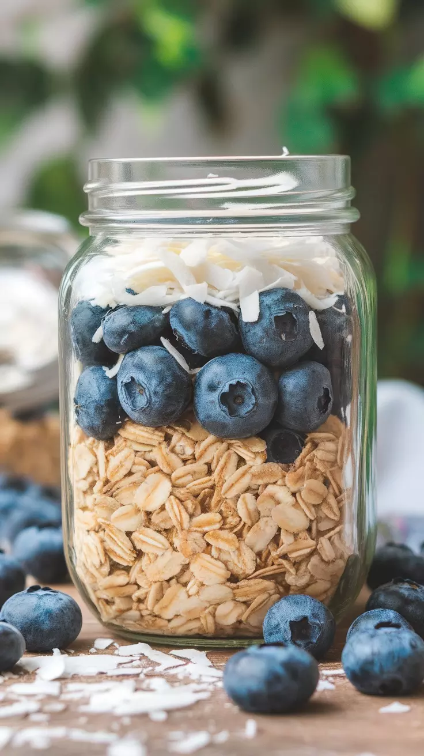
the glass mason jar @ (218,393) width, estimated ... 8 centimeters
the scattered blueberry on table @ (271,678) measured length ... 2 centimeters
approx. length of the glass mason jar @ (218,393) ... 12 centimeters
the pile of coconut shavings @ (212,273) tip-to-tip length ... 7 centimeters
